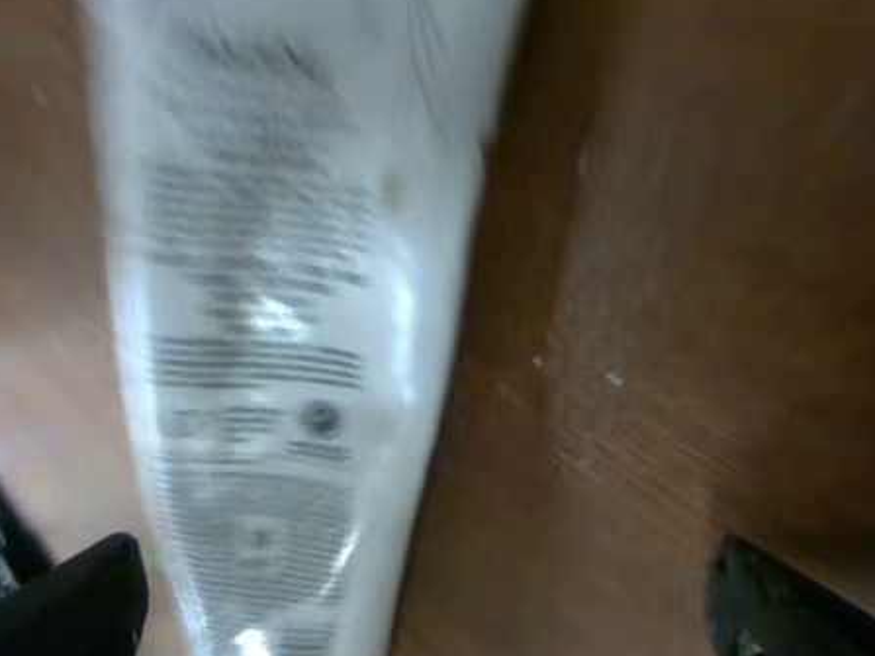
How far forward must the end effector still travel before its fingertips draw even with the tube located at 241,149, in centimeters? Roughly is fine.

Something like 5 centimeters.

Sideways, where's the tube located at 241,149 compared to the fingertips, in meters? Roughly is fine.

0.03 meters left, more or less.

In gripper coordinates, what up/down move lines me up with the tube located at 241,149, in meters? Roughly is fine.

You'd move 0.05 meters up.

